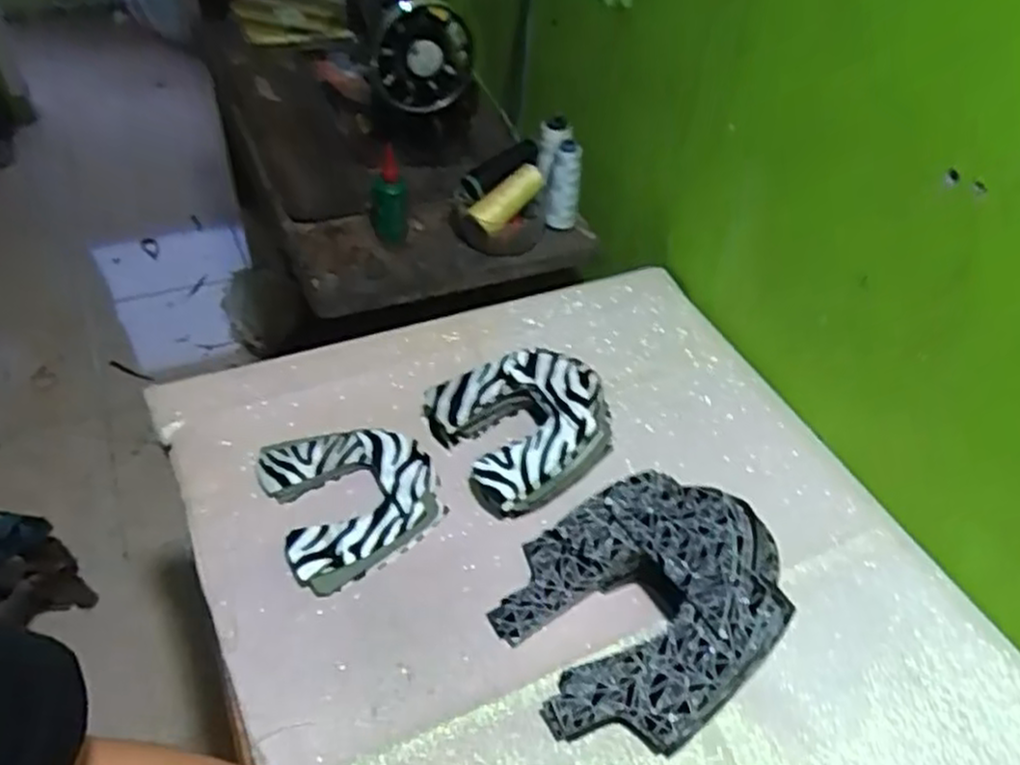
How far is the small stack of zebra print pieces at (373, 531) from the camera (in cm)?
69.7
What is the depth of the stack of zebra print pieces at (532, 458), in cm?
74.9
